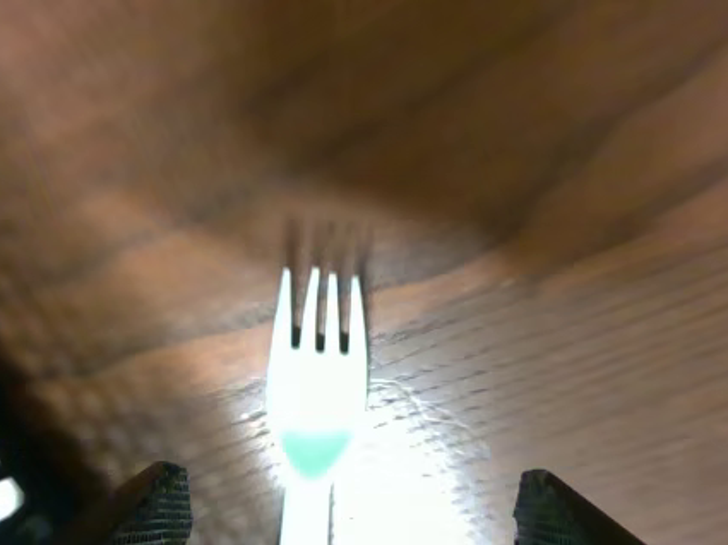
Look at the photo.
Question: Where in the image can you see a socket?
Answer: I'd need a view that shows the socket, and this one doesn't.

